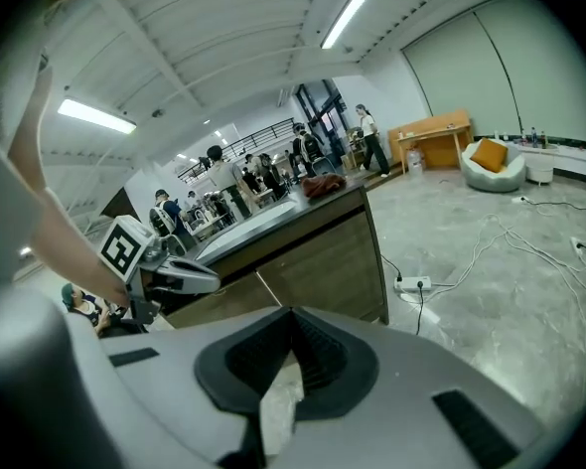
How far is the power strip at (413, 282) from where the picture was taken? 75.9 cm
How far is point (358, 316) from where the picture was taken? 57.6 cm
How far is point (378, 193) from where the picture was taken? 239.1 cm
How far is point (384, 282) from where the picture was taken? 54.8 cm
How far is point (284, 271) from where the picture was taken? 43.8 cm
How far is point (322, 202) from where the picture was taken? 39.5 cm
